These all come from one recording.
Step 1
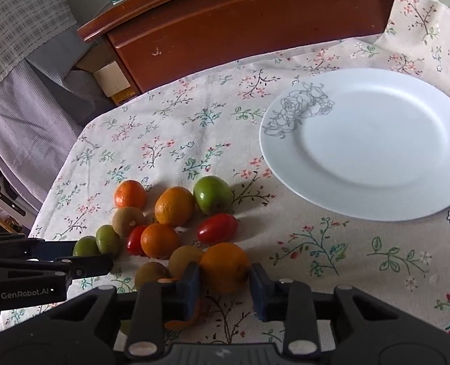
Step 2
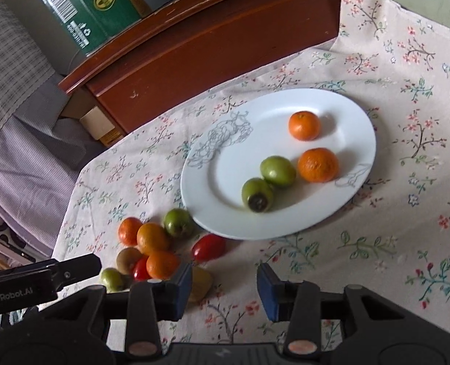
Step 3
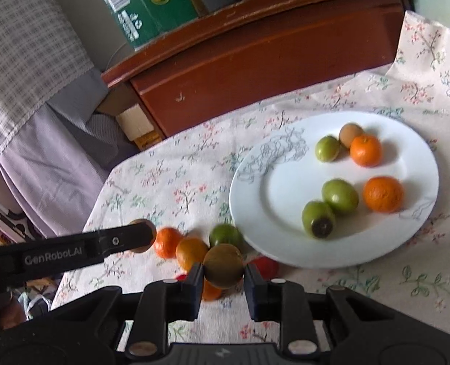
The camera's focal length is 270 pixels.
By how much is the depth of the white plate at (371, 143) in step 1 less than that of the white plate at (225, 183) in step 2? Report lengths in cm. 7.2 cm.
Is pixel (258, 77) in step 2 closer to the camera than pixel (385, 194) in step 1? No.
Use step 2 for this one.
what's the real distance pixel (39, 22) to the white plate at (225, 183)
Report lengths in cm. Approx. 79.8 cm.
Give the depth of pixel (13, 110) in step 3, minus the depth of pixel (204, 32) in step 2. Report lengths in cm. 10.9 cm.
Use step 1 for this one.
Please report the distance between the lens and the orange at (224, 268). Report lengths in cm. Approx. 13.6 cm.
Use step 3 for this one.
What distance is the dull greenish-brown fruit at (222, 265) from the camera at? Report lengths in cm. Approx. 13.6 cm.
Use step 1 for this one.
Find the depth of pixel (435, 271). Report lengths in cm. Approx. 12.7 cm.
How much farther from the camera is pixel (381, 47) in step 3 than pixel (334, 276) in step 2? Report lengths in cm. 14.2 cm.
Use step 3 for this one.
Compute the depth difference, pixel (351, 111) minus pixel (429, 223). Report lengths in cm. Approx. 12.3 cm.
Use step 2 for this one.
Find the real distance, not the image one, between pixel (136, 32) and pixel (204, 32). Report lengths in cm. Approx. 9.6 cm.
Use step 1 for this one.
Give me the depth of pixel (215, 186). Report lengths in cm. Approx. 20.9 cm.
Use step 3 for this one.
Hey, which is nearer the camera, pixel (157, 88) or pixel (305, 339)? Pixel (305, 339).
